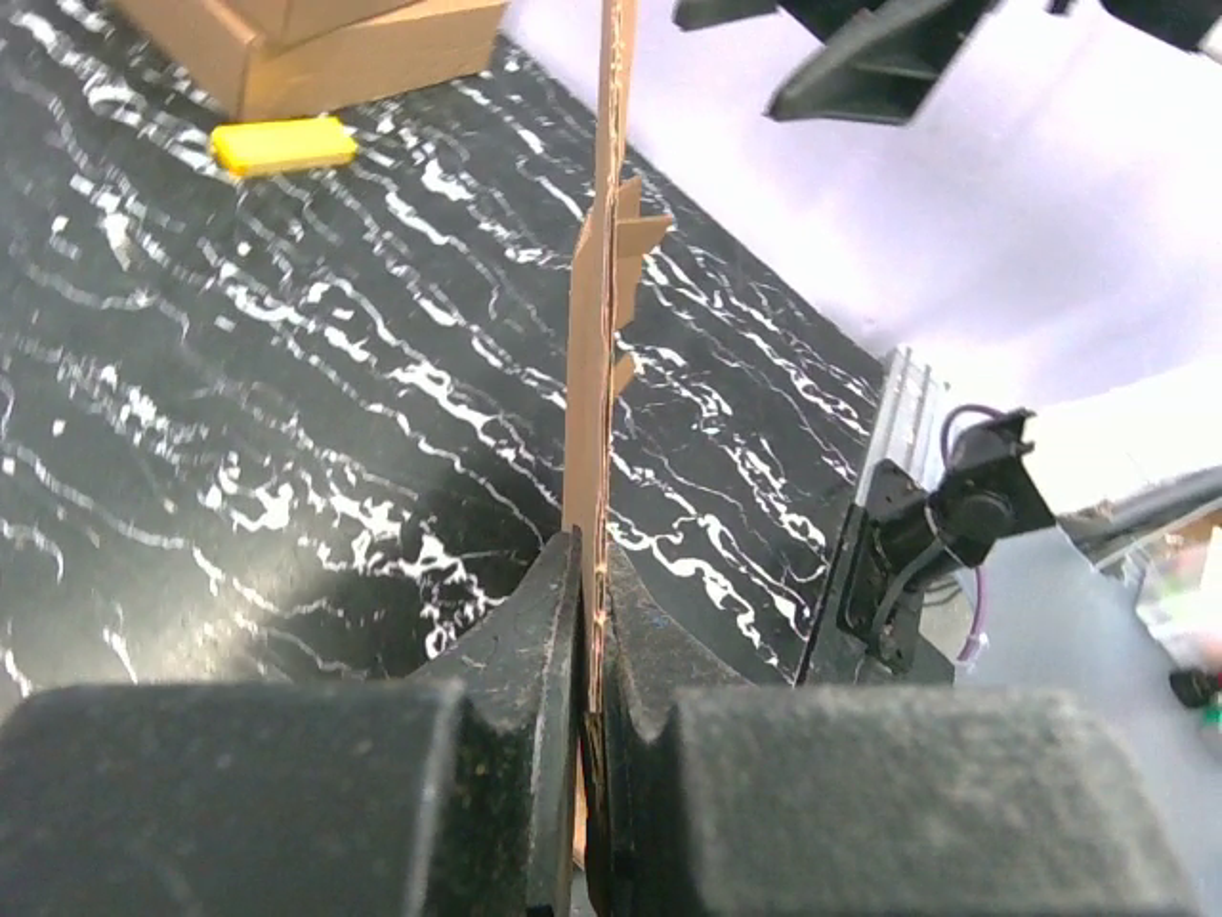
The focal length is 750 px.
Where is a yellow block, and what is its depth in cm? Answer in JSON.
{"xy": [270, 148], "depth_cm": 47.6}
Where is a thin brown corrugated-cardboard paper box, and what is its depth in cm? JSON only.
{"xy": [426, 42], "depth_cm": 57.4}
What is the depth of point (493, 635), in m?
0.095
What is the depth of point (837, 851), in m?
0.029
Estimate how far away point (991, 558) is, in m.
0.698
